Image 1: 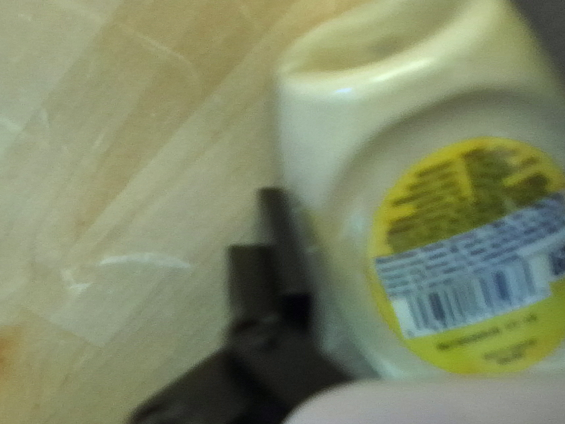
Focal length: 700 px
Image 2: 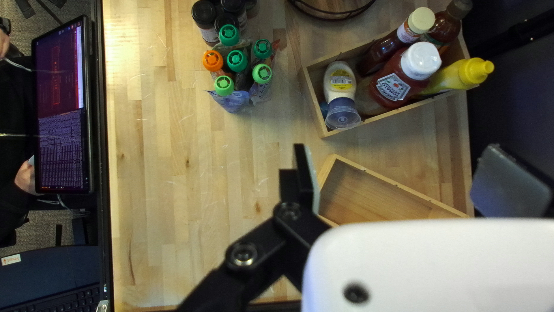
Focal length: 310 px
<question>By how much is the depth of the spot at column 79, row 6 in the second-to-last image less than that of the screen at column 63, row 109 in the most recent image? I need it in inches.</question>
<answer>19.9</answer>
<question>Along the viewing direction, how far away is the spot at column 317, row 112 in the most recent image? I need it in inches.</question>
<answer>22.7</answer>
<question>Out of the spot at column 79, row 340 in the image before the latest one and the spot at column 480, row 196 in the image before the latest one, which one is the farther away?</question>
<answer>spot at column 79, row 340 in the image before the latest one</answer>
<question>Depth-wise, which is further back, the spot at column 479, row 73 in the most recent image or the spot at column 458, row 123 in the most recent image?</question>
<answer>spot at column 458, row 123 in the most recent image</answer>
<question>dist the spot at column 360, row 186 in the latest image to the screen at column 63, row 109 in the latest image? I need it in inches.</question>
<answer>25.6</answer>
